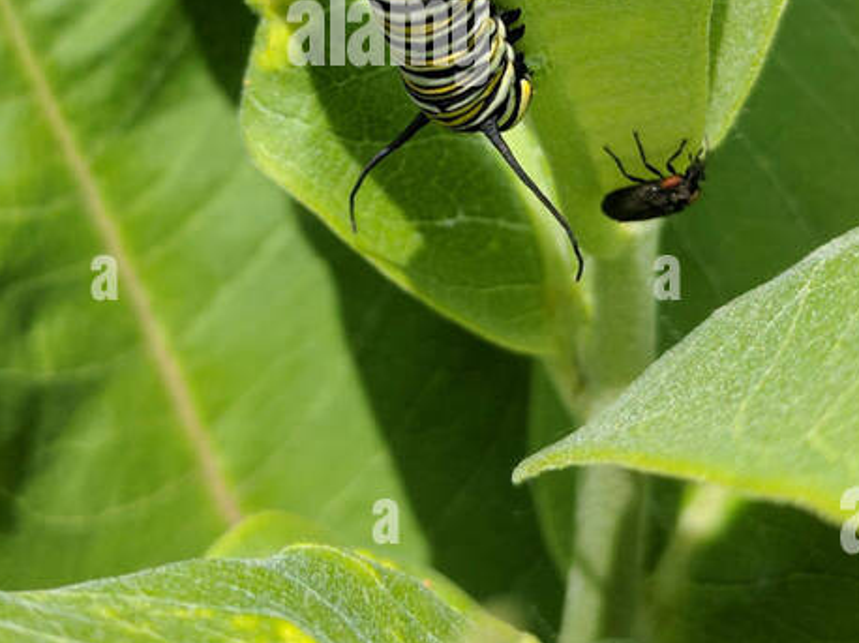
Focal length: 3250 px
Q1. So how far away from us is the green plant stem at (x=610, y=486) in this picture, in cm? No need to be exact.
A1. 25

Q2. Depth-wise, the spot at pixel (x=289, y=40) or the spot at pixel (x=274, y=460): which comes first?
A2. spot at pixel (x=289, y=40)

Q3. What's the spatial distance between the spot at pixel (x=597, y=602) and the spot at pixel (x=426, y=433), in cm? No need to be exact.
A3. 4

